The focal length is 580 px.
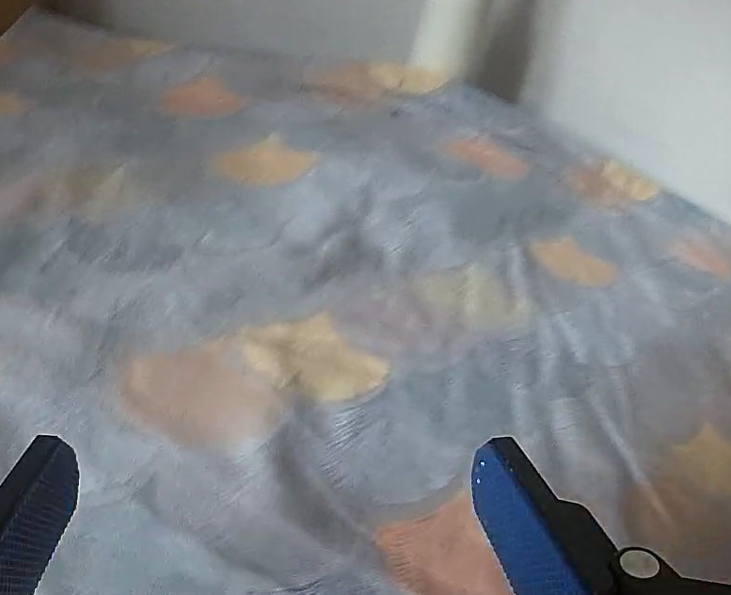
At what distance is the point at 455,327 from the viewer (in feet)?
0.815

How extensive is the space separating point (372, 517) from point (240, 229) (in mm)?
150

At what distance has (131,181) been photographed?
0.272 meters

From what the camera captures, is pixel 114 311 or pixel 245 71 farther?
pixel 245 71

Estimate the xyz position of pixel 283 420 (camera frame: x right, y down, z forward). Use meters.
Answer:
(-0.026, 0.040, 0.186)

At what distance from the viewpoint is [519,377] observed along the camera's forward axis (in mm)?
235

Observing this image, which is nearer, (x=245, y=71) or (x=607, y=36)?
(x=245, y=71)

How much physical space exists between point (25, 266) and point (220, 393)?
10.1 centimetres

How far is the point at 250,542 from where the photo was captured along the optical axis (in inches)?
5.90

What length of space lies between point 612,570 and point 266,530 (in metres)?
0.107

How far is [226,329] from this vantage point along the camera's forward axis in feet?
0.692

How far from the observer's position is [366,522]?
16.6 centimetres

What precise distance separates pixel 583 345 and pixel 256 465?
16.9 cm

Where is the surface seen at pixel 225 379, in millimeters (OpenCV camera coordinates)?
(-47, 28, 193)

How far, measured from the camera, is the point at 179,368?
7.51 inches

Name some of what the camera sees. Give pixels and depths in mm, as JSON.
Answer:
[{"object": "patterned cloth", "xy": [182, 262], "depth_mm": 234}]

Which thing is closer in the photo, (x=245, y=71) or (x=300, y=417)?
(x=300, y=417)

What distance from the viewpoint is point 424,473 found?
0.185 m
